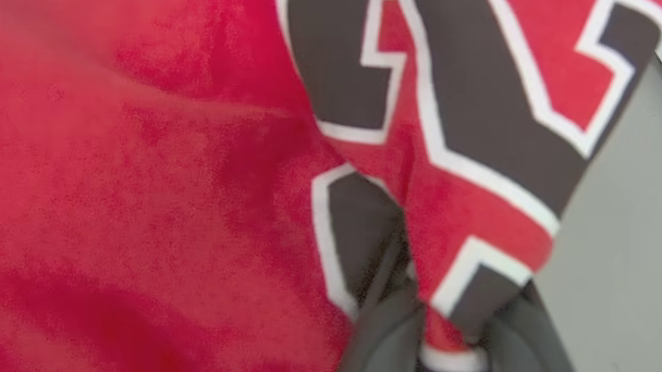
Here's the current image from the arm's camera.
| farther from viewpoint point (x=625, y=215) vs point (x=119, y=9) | point (x=625, y=215) |
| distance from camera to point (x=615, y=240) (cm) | 58.7 |
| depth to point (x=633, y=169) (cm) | 60.3 |
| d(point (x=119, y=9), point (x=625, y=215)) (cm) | 61.9 |
